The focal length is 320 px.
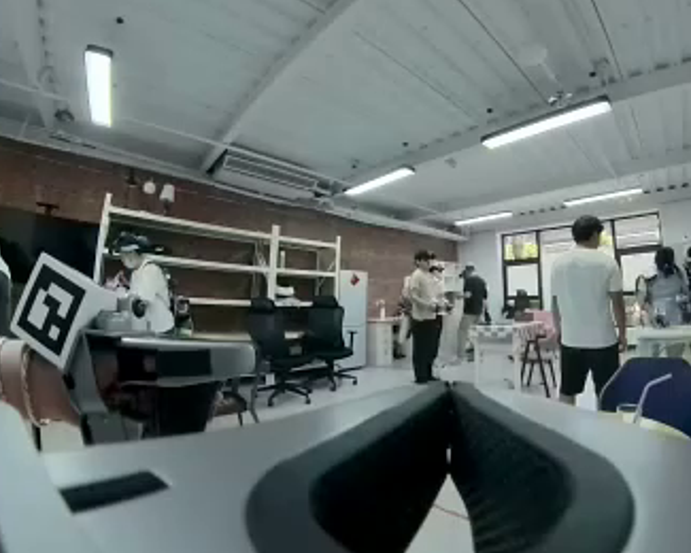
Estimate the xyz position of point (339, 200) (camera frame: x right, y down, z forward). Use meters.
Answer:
(-0.143, -1.316, 5.675)

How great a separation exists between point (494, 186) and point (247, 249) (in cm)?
396.1

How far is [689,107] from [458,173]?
10.326 ft

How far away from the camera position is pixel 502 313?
4.994 m

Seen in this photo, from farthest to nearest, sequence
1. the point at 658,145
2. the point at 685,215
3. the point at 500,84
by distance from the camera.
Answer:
the point at 685,215 > the point at 658,145 > the point at 500,84

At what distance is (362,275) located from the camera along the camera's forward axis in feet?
17.582

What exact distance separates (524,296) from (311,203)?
3883 mm

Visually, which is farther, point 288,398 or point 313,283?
point 313,283

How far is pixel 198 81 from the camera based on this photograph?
2.720 metres

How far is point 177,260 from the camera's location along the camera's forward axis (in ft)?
12.717

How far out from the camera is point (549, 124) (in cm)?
209.3

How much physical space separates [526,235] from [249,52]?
4741 mm

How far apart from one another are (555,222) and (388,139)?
10.489 ft

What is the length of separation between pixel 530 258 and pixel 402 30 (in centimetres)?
422.2

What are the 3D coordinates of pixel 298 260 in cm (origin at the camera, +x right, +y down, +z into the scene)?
(-75.1, -24.7, 532.4)

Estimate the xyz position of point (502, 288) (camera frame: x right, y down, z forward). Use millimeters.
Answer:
(2641, 262, 5048)

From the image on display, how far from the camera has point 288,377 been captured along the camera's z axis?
4.424 meters

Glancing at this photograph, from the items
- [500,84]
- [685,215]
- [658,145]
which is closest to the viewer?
[500,84]

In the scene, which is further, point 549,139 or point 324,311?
point 324,311

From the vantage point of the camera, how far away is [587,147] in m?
2.974

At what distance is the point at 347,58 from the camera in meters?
2.259

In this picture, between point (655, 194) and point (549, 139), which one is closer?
point (549, 139)

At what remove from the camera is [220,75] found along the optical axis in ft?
8.596
